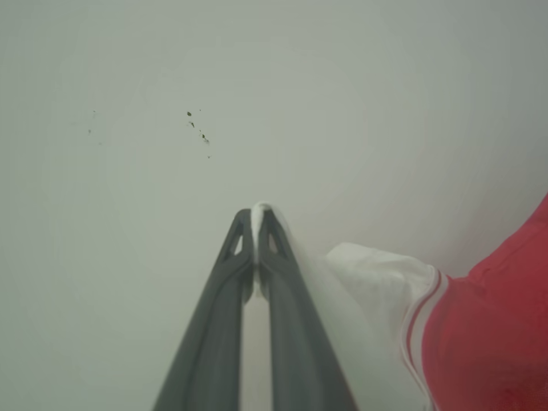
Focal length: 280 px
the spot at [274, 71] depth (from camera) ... 0.327 metres
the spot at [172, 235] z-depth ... 0.321 metres
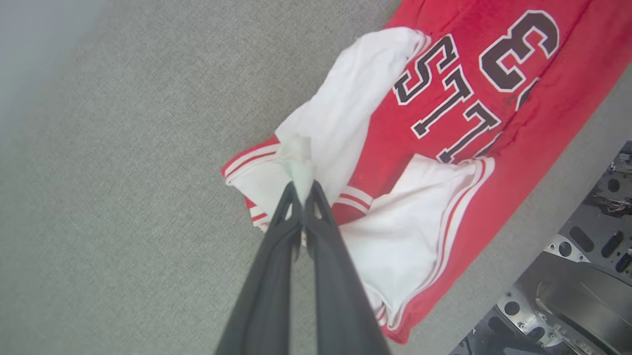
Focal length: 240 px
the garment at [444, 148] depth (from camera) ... 0.209 metres
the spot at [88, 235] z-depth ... 0.228 metres
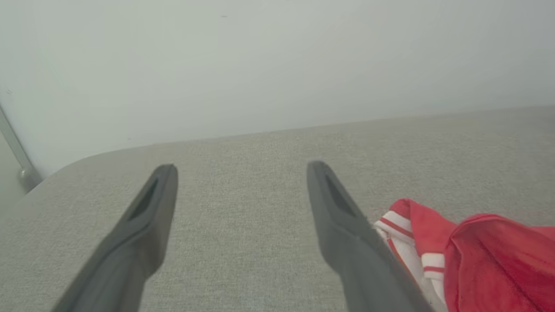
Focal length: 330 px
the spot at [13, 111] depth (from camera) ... 0.721 metres
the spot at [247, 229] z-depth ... 0.307 metres
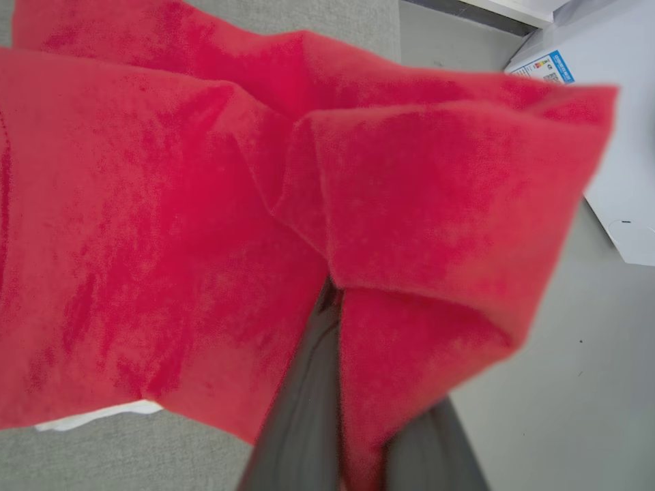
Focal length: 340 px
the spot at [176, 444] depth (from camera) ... 0.186 metres
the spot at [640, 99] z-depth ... 0.452 metres
